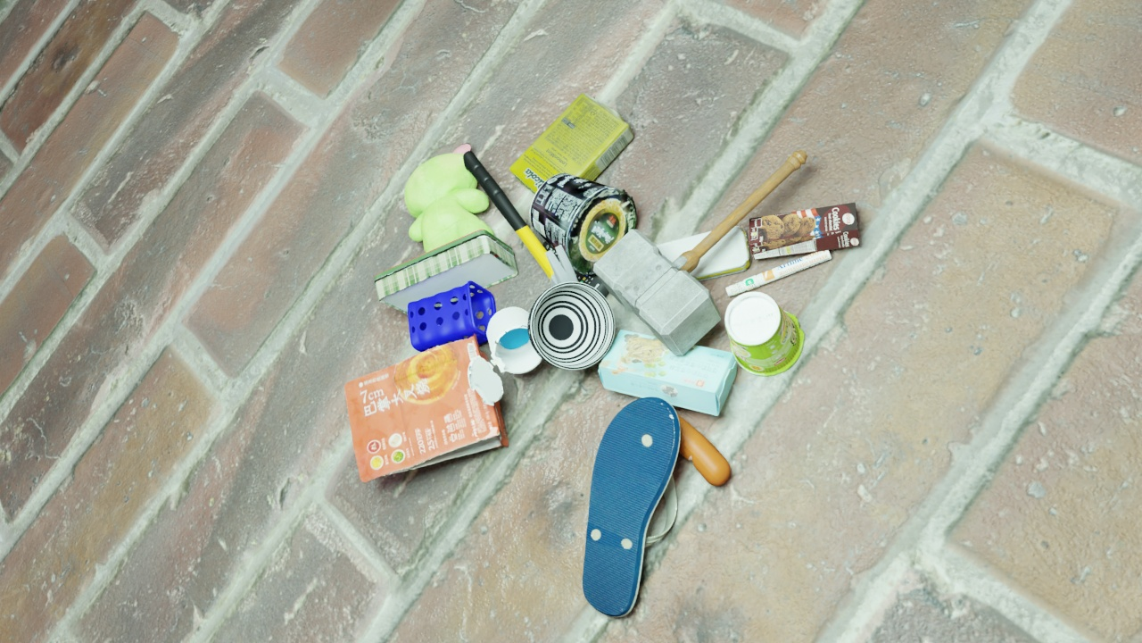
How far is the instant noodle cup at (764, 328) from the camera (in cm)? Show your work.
Opposite edges: (761, 292), (761, 375)
Actual size ≈ 10.9 cm
Apparent size = 375 - 292 = 83 px
Focal length ≈ 820 px
Depth = focal length · actual size / apparent size = 820 · 10.9 / 83 = 107.7 cm
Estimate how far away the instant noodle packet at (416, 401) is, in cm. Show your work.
Opposite edges: (352, 443), (499, 405)
Actual size ≈ 22.3 cm
Apparent size = √((499 - 352)² + (443 - 405)²) = 152 px
Depth = focal length · actual size / apparent size = 820 · 22.3 / 152 = 120.3 cm
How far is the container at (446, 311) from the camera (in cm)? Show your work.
Opposite edges: (407, 311), (495, 311)
Actual size ≈ 13.8 cm
Apparent size = 495 - 407 = 88 px
Depth = focal length · actual size / apparent size = 820 · 13.8 / 88 = 128.6 cm
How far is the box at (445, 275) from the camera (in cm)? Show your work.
Opposite edges: (378, 297), (511, 248)
Actual size ≈ 22.3 cm
Apparent size = √((511 - 378)² + (297 - 248)²) = 142 px
Depth = focal length · actual size / apparent size = 820 · 22.3 / 142 = 128.8 cm
